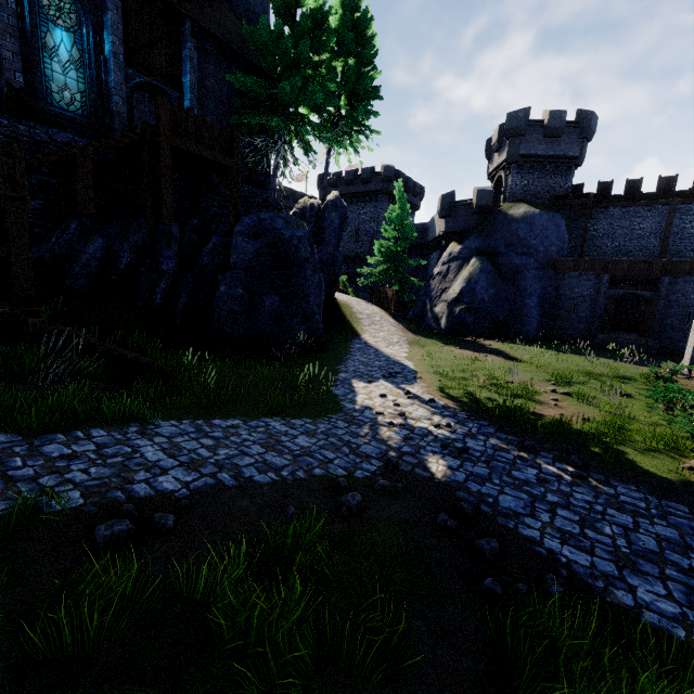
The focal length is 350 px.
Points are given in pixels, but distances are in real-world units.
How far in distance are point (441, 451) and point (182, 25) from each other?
64.1 feet

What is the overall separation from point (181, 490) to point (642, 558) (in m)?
6.35

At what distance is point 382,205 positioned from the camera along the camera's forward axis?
4378 cm

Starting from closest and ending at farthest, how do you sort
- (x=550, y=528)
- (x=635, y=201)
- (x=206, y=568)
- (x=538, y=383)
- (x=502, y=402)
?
1. (x=206, y=568)
2. (x=550, y=528)
3. (x=502, y=402)
4. (x=538, y=383)
5. (x=635, y=201)

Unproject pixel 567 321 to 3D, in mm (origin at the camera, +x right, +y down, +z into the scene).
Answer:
(15898, -1836, 25000)

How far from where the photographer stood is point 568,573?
448cm

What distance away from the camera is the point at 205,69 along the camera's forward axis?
15812mm

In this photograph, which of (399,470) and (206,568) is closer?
(206,568)

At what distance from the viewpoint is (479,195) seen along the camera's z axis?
28.4 meters

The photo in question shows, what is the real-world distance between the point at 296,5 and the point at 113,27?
8.06m

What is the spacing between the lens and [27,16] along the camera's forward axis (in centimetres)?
1084

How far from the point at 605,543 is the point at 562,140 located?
3246cm

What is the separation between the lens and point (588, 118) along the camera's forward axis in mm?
26828

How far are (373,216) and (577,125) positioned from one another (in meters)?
22.7

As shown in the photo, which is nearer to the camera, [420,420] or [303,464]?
[303,464]

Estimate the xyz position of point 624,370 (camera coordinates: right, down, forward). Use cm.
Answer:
(1289, 108, 1614)

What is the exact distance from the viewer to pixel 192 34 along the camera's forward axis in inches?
574

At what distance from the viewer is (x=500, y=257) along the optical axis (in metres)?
26.4

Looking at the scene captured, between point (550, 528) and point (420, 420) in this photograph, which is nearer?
point (550, 528)

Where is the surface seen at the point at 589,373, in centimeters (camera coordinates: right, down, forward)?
(1087, 119, 1556)

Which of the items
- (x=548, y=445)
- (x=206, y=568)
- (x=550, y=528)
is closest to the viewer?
(x=206, y=568)

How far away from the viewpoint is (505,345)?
2144 cm

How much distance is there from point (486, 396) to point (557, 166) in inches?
1032
